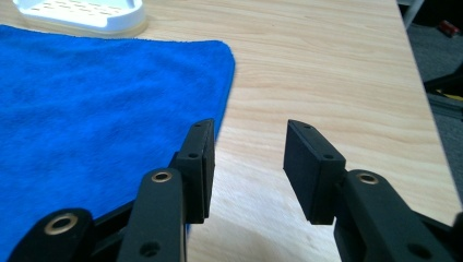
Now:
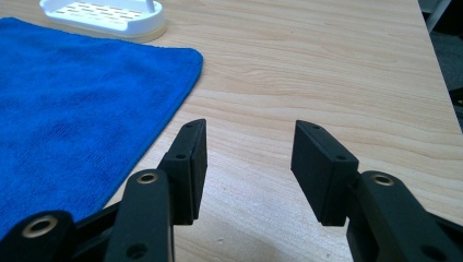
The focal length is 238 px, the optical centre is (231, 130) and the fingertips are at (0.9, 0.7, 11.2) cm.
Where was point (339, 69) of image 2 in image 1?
[318, 60]
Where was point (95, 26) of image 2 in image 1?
[72, 23]
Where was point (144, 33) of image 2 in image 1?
[125, 29]
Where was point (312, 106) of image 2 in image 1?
[293, 97]
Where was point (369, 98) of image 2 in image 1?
[348, 88]
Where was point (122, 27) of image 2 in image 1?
[102, 24]
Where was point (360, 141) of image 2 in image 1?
[339, 129]
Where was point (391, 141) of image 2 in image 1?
[368, 128]
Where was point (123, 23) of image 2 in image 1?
[103, 19]
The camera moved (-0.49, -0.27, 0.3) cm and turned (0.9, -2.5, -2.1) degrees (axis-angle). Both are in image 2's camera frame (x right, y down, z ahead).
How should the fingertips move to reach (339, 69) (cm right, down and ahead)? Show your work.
In image 1: (318, 60)
Lens distortion: small
With the camera's turn undone = (318, 60) rotated by (-0.9, 2.5, 2.1) degrees = (332, 66)
Shift in x = 332 − 339 = -7 px, too small to triangulate
Depth ≈ 23.7 cm
Right of the camera = (x − centre x) × depth / focal length = (339 − 231) × 23.7 / 238 = 10.8 cm
Down from the camera = (y − centre y) × depth / focal length = (69 − 130) × 23.7 / 238 = -6.1 cm
From the fingertips = (right, down, depth) − fingertips = (10.8, -6.1, 23.7) − (0.9, 0.7, 11.2) = (9.9, -6.8, 12.5) cm
Would the fingertips close on that exact spot? no
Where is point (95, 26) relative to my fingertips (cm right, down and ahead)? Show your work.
In image 1: (72, 23)
Lens distortion: small
With the camera's turn undone = (72, 23) rotated by (-0.9, 2.5, 2.1) degrees = (91, 25)
Shift in x = 91 − 95 = -4 px, too small to triangulate
Depth ≈ 27.2 cm
Right of the camera = (x − centre x) × depth / focal length = (95 − 231) × 27.2 / 238 = -15.5 cm
Down from the camera = (y − centre y) × depth / focal length = (26 − 130) × 27.2 / 238 = -11.9 cm
From the fingertips = (right, down, depth) − fingertips = (-15.5, -11.9, 27.2) − (0.9, 0.7, 11.2) = (-16.4, -12.6, 16.0) cm
Would the fingertips close on that exact spot? no
